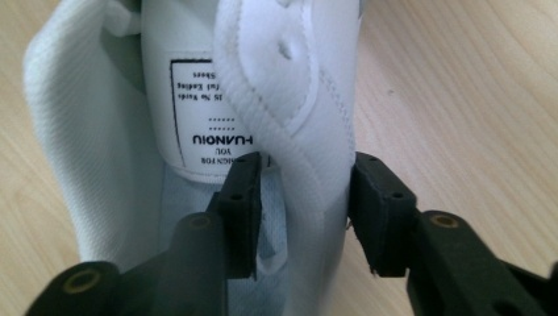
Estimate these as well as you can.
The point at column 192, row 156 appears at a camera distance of 13.4cm.
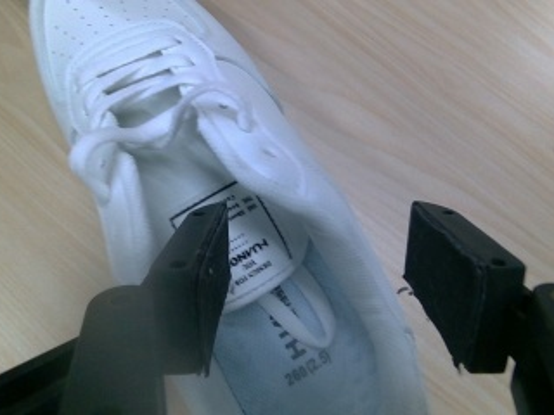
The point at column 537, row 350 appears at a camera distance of 6.2cm.
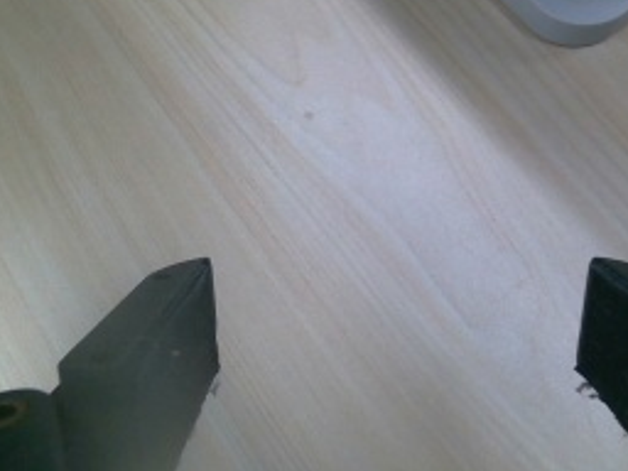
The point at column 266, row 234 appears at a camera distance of 19.6cm.
